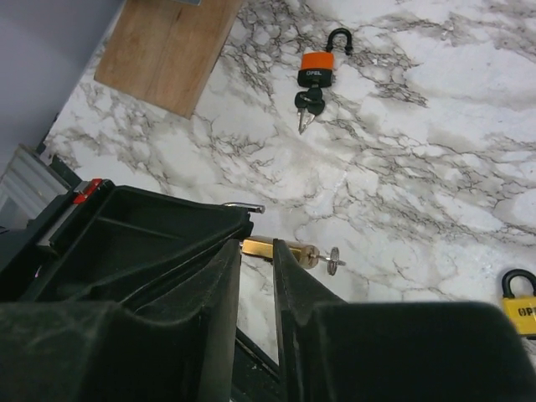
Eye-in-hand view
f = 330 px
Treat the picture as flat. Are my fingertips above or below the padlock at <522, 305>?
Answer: above
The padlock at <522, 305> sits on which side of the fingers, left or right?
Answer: right
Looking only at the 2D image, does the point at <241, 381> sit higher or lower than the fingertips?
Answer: lower
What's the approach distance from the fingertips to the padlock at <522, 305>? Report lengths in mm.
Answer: 49
